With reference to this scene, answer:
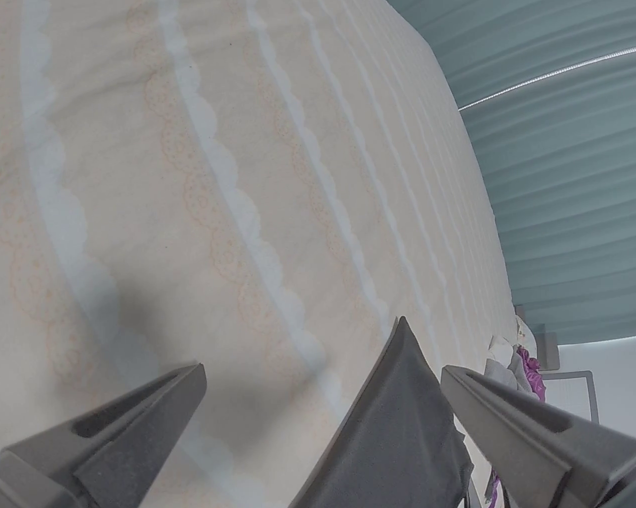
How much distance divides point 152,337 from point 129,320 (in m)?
0.01

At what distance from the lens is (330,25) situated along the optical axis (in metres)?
0.24

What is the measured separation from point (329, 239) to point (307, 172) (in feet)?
0.16

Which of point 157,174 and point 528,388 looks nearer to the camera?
point 157,174

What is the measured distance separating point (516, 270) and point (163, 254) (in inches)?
73.31

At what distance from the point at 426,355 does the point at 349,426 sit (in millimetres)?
146

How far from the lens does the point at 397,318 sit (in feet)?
0.73

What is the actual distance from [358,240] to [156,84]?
0.541ft

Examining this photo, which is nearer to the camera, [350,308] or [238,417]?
[238,417]

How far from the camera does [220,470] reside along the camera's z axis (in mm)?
91

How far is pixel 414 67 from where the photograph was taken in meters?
0.51

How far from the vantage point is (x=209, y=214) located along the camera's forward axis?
0.12 m

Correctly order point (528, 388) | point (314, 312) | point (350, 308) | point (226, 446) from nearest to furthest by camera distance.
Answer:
point (226, 446) → point (314, 312) → point (350, 308) → point (528, 388)

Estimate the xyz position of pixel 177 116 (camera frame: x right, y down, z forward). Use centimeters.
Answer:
(-6.8, -6.6, 10.7)

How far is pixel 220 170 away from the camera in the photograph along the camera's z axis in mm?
123

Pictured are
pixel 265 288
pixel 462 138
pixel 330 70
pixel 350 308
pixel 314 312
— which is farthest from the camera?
pixel 462 138

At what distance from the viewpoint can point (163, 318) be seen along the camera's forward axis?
0.300ft

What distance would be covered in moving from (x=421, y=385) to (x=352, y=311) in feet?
0.37

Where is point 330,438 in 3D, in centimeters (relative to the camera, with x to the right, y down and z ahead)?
(0.7, 11.4, 14.0)

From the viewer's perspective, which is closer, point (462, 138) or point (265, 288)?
point (265, 288)

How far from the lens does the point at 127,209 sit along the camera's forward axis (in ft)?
0.28

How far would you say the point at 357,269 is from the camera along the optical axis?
19.2 centimetres

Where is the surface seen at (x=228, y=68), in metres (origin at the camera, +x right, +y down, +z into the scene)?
(-0.055, -0.112, 0.132)
